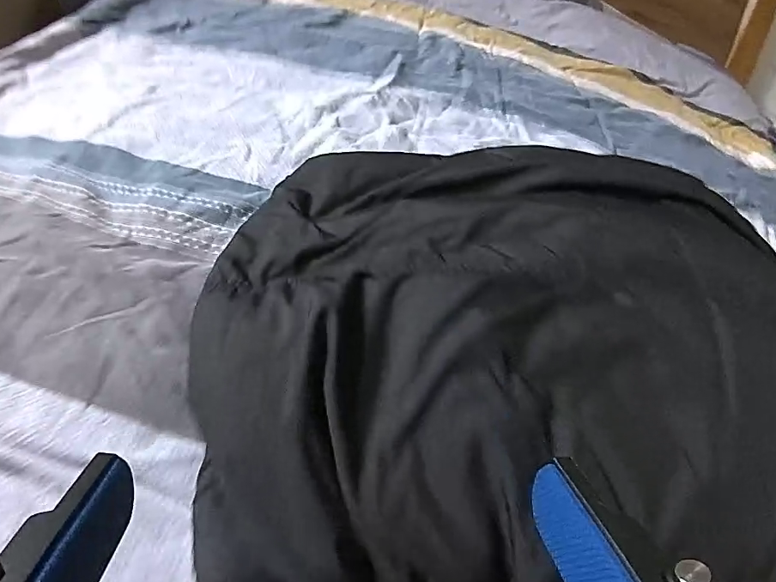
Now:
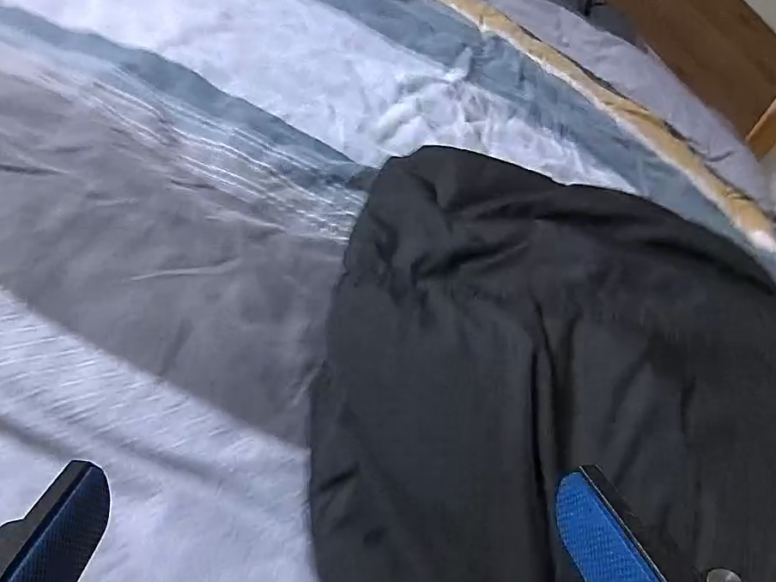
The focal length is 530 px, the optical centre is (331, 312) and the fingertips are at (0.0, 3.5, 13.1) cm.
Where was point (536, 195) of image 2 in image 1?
[410, 176]
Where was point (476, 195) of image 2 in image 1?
[349, 192]
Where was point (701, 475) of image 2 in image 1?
[551, 405]
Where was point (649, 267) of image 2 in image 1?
[513, 211]
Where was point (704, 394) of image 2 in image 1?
[560, 321]
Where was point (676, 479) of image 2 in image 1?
[495, 408]
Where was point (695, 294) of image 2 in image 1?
[564, 224]
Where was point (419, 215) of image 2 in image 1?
[281, 225]
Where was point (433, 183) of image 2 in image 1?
[309, 192]
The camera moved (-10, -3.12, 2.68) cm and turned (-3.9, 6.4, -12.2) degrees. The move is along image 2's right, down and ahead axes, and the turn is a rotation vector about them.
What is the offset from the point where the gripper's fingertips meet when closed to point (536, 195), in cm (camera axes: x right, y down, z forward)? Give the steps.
Match in image 1: (410, 176)
Lens distortion: too large to triangulate
Depth by eye: about 31.8 cm
Right of the camera: about 13.2 cm
Down from the camera: about -7.6 cm
From the fingertips = (right, down, depth) - fingertips = (13.2, -7.6, 31.8) - (0.0, 3.5, 13.1) = (13.2, -11.1, 18.7) cm
Between the fingers? no
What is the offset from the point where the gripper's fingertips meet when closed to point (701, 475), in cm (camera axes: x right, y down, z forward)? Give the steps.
Match in image 1: (551, 405)
Lens distortion: too large to triangulate
Depth by eye: about 17.8 cm
Right of the camera: about 15.8 cm
Down from the camera: about 7.0 cm
From the fingertips = (right, down, depth) - fingertips = (15.8, 7.0, 17.8) - (0.0, 3.5, 13.1) = (15.8, 3.5, 4.7) cm
Between the fingers? no
